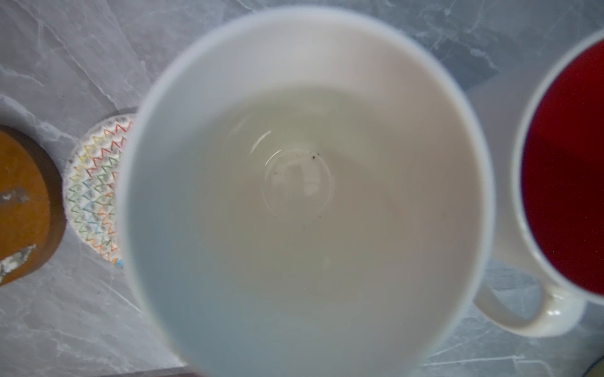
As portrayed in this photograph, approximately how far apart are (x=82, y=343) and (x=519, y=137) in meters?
0.281

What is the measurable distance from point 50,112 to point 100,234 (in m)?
0.089

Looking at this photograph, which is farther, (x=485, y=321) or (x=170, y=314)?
(x=485, y=321)

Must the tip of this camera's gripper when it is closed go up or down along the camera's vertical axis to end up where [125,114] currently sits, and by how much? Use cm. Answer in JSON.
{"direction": "up", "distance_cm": 9.4}

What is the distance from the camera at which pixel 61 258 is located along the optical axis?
158 millimetres

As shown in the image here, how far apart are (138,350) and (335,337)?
184 millimetres

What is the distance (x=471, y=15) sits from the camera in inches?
5.78

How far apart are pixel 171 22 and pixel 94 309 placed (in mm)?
206

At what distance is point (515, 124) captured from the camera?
0.063 m

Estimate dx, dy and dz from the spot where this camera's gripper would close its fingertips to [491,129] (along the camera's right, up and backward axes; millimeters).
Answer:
(67, 67, 24)

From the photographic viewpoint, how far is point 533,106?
6.1 centimetres

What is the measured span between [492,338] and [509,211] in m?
0.163

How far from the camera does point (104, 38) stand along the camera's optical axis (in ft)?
0.488

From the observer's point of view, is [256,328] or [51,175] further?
[51,175]

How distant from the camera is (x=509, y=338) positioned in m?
0.161

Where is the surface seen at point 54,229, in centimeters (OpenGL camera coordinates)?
(-16.8, -3.1, -14.8)

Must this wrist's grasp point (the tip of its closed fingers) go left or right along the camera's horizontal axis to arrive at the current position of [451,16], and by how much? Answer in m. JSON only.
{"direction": "right", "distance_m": 0.110}

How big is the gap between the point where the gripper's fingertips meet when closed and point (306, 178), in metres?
0.066

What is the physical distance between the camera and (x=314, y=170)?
133mm

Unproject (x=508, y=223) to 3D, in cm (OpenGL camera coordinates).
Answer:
(6.8, -1.2, -6.8)

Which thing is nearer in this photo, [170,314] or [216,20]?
[170,314]

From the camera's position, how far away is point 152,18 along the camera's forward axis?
0.484ft

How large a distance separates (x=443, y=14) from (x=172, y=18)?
7.41 inches

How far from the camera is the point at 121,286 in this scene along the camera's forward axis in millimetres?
159

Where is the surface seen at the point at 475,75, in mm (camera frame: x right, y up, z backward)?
(128, 70, -149)
